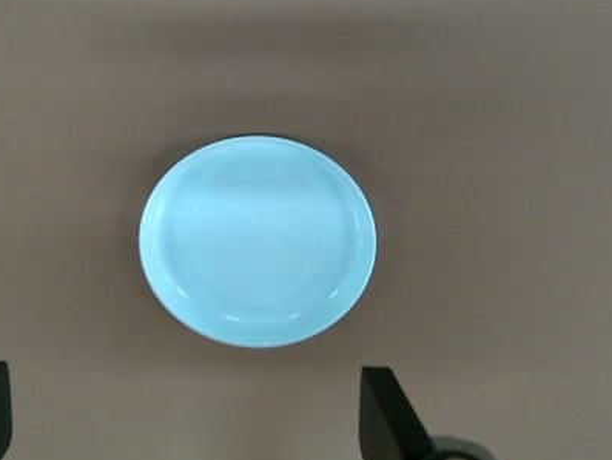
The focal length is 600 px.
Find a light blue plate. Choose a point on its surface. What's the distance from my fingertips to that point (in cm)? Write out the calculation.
Where the fingertips would meet: at (191, 381), depth ≈ 16.4 cm
Light blue plate: at (259, 240), depth ≈ 48.4 cm
Forward = object depth - fingertip depth = 48.4 - 16.4 = 32.0 cm
Right of the fingertips ≈ 3.4 cm
Down from the fingertips ≈ 0.1 cm
Distance = sqrt(forward^2 + right^2 + down^2) = sqrt(32.0^2 + 3.4^2 + 0.1^2) = 32.2 cm
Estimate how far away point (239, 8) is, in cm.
42.5
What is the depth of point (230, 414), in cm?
54.8
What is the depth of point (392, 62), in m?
0.431
